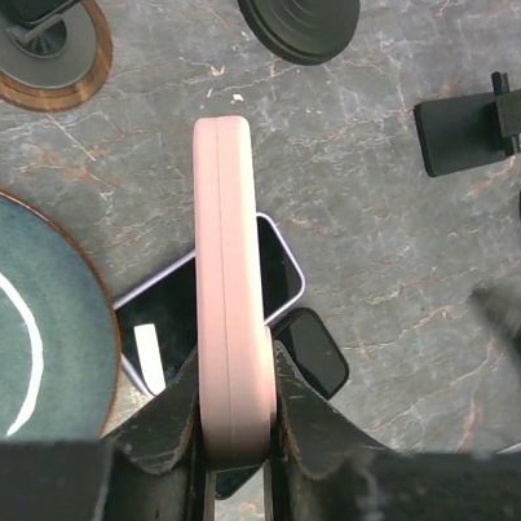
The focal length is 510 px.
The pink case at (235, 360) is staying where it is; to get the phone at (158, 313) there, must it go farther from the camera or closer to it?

Closer.

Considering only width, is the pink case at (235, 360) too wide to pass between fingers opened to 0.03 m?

No.

